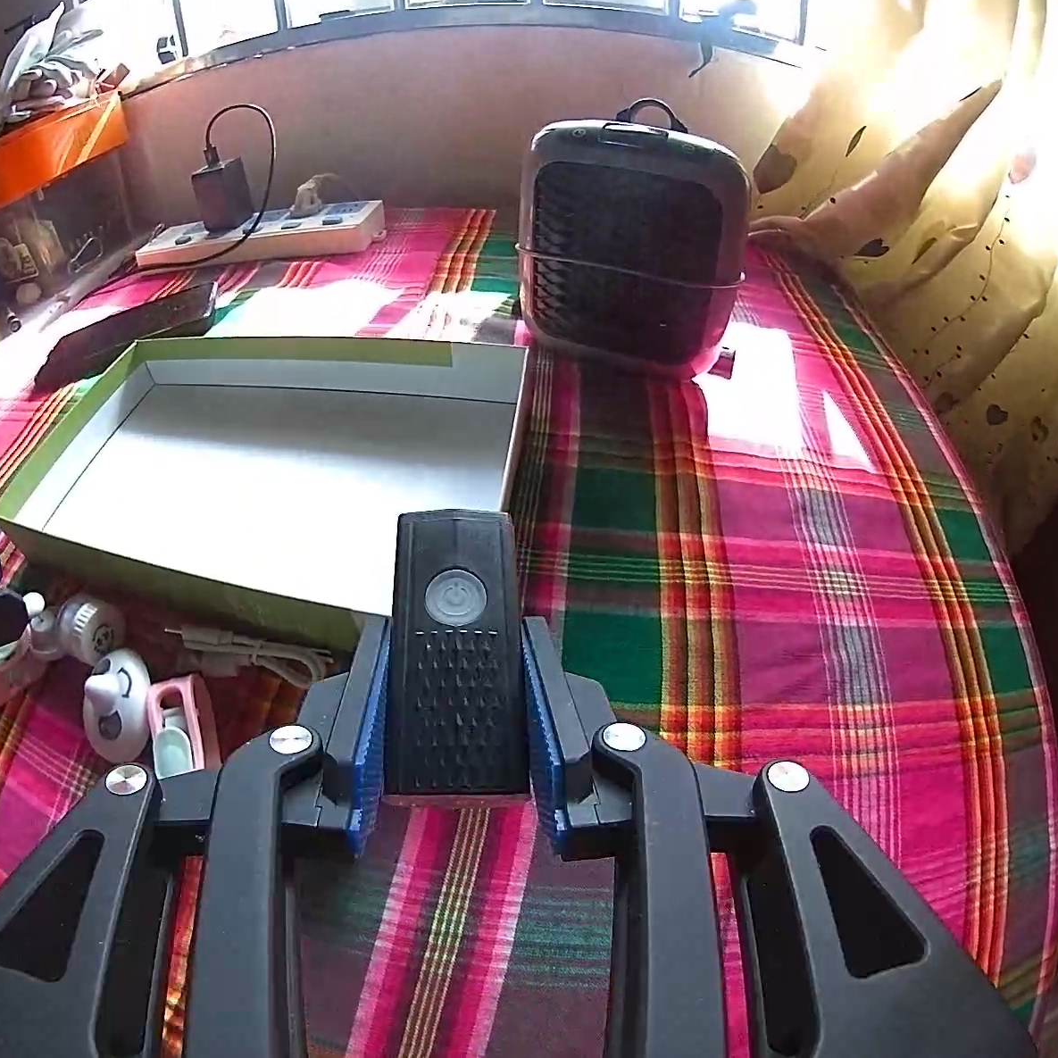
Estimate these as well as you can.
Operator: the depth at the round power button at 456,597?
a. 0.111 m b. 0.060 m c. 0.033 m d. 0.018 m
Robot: a
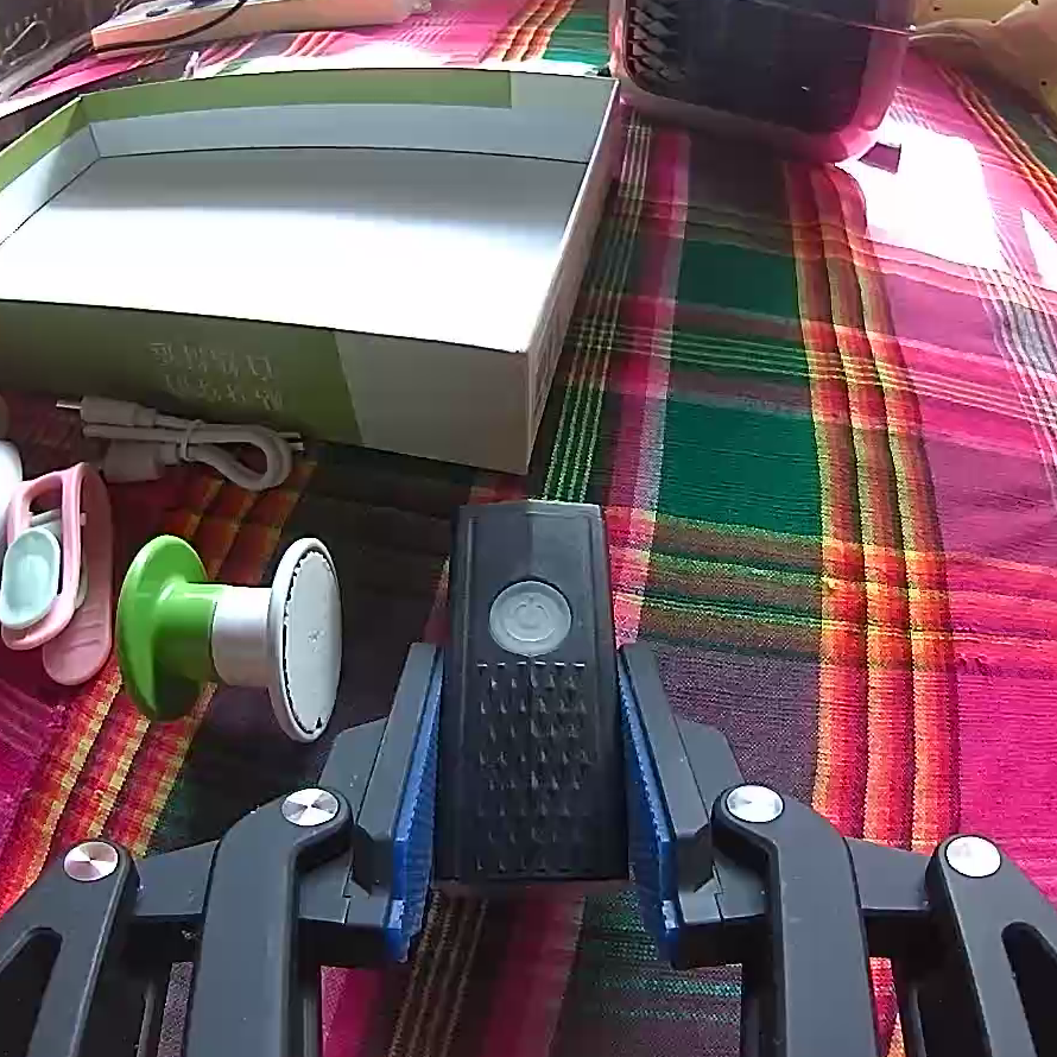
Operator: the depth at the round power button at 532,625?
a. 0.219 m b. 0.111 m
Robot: b
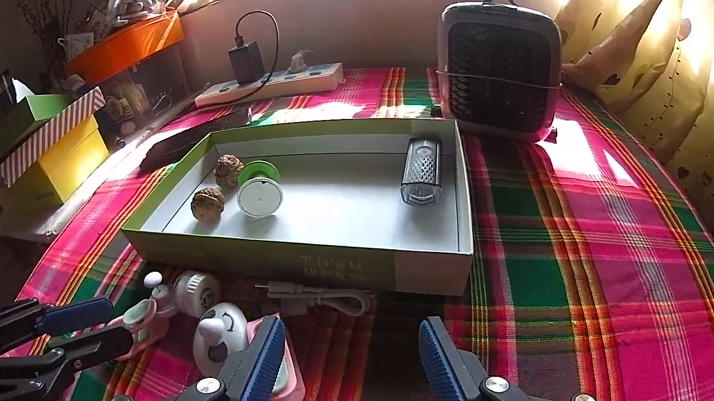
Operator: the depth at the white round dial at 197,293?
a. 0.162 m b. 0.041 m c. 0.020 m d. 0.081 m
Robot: a
